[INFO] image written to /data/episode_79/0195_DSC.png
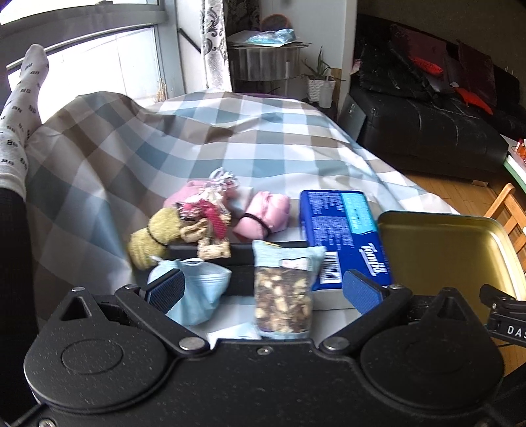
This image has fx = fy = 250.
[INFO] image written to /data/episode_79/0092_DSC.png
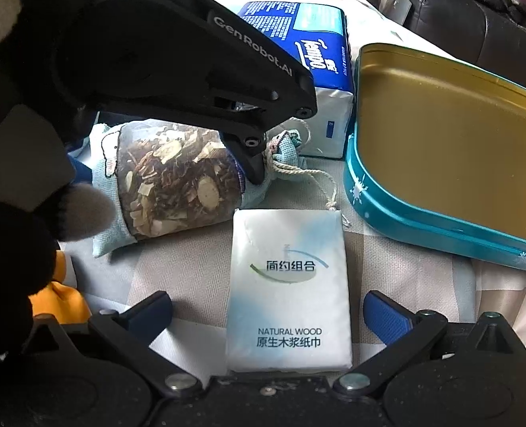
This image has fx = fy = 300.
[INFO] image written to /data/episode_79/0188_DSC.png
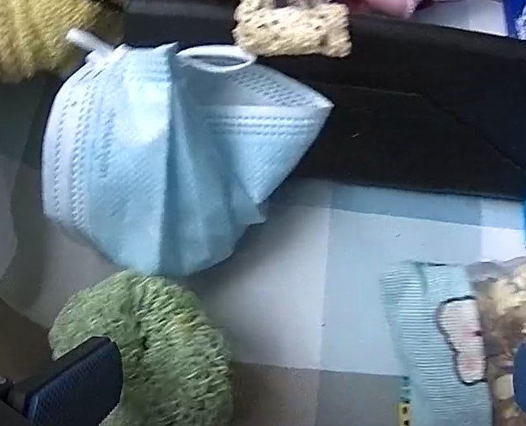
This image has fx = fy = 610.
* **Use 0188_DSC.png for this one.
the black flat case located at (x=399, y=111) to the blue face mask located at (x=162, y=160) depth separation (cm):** 4
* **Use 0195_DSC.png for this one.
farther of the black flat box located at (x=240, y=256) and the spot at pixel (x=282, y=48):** spot at pixel (x=282, y=48)
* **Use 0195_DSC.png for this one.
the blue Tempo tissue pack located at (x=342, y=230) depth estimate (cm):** 28
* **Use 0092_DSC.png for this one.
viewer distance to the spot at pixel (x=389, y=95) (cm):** 23
